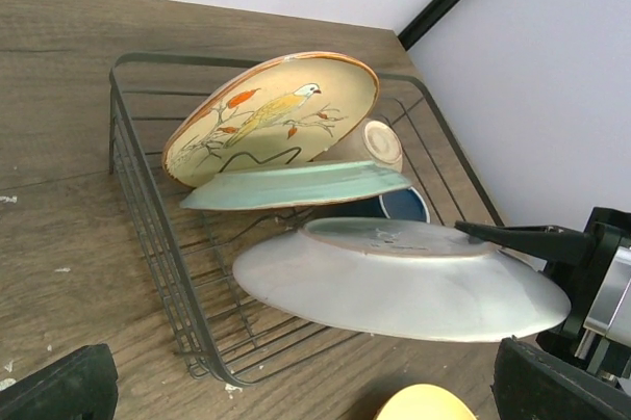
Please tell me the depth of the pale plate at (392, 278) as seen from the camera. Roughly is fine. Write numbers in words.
eight inches
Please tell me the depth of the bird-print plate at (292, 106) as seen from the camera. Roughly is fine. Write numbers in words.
fourteen inches
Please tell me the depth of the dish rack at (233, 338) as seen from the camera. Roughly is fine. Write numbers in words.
fifteen inches
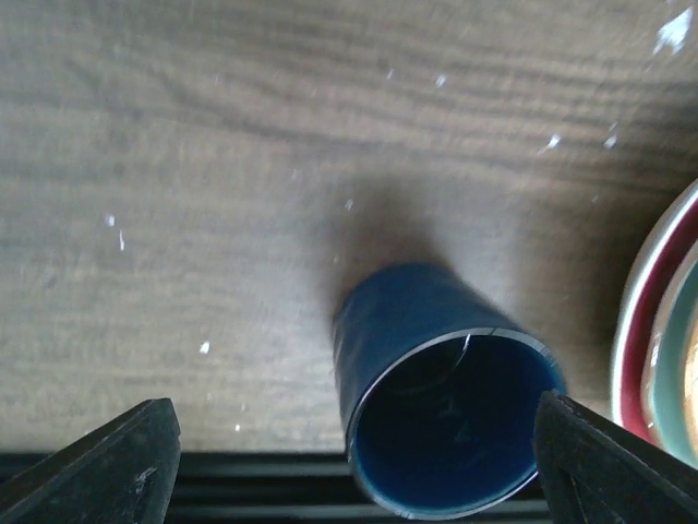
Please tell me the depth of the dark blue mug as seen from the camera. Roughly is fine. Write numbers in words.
ten inches
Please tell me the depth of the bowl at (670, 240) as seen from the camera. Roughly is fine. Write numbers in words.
seven inches
